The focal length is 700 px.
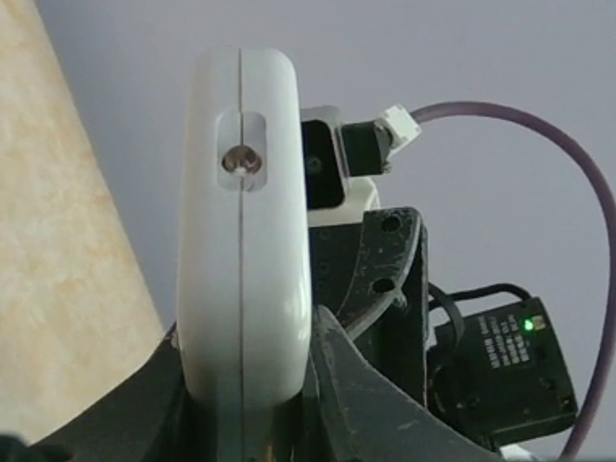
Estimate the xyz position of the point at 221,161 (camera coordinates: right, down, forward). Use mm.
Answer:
(-13, -10, 102)

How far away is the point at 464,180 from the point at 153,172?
0.36 m

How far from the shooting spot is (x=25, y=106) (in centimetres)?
66.7

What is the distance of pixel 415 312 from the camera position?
26.2cm

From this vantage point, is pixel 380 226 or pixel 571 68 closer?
pixel 380 226

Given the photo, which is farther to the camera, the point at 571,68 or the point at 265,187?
the point at 571,68

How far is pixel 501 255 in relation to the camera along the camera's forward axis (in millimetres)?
775

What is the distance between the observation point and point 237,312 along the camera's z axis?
0.310ft

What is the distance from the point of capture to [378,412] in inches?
3.83

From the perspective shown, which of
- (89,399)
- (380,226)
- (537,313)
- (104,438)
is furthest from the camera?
(89,399)

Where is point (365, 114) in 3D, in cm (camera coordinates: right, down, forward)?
(6.1, -12.7, 76.9)

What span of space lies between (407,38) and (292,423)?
687 millimetres

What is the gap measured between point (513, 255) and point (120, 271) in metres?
0.43

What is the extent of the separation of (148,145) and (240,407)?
751 mm

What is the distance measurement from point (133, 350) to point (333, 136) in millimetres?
494

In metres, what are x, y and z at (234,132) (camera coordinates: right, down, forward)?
(-0.011, -0.015, 0.104)

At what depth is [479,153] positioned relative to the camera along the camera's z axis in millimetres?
757

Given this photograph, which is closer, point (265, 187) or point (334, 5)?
point (265, 187)

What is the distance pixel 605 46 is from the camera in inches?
28.15

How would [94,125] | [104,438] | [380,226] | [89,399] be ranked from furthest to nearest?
[94,125], [89,399], [380,226], [104,438]

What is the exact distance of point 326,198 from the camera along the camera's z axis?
30.8 cm

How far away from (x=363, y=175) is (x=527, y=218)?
0.49 meters

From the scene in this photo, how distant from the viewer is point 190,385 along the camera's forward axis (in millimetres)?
101
